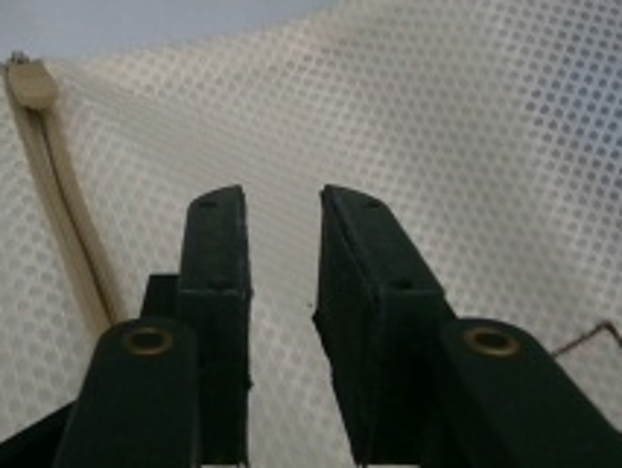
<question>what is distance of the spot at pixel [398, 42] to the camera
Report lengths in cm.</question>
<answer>19.2 cm</answer>
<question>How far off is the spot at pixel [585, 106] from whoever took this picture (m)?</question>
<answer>0.188 m</answer>
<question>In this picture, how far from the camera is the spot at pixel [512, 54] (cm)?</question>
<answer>18.8 cm</answer>
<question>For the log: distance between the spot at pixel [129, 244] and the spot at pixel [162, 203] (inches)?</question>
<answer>0.5 in</answer>
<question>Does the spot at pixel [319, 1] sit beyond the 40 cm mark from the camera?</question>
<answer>No</answer>
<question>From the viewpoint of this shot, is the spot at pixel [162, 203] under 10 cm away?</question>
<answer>No</answer>
